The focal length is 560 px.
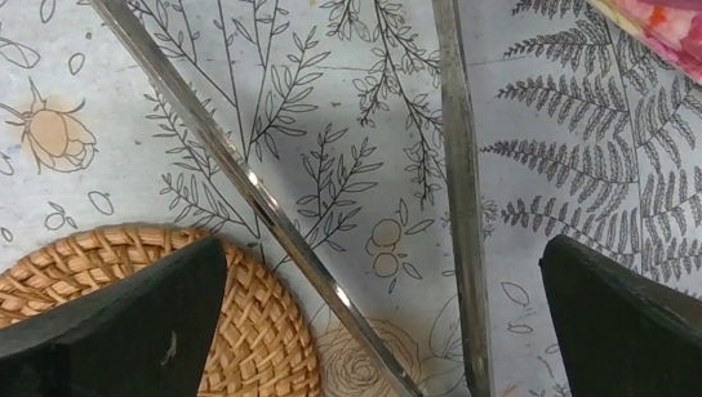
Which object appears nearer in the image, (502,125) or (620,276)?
(620,276)

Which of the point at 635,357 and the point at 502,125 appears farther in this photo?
the point at 502,125

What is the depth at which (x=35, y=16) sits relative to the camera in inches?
6.02

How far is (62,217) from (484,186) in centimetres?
12.6

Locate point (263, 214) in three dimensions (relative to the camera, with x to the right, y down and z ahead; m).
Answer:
(-0.026, 0.005, 0.171)

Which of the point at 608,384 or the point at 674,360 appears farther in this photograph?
the point at 608,384

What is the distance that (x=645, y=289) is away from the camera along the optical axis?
99 mm

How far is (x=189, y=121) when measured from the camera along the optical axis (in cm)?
16.3

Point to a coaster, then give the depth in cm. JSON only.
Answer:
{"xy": [265, 382], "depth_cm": 17.8}

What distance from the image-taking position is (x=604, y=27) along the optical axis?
16.9cm

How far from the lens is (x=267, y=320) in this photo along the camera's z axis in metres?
0.174

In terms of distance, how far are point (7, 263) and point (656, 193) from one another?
20.4 centimetres

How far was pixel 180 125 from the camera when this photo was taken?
0.163m

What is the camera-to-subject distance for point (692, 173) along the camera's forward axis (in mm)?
183

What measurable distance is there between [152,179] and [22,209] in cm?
3.7

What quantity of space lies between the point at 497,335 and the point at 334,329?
56 mm

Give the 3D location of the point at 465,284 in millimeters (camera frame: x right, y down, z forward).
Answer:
(38, 28, 183)

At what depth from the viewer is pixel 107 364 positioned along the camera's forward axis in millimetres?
92
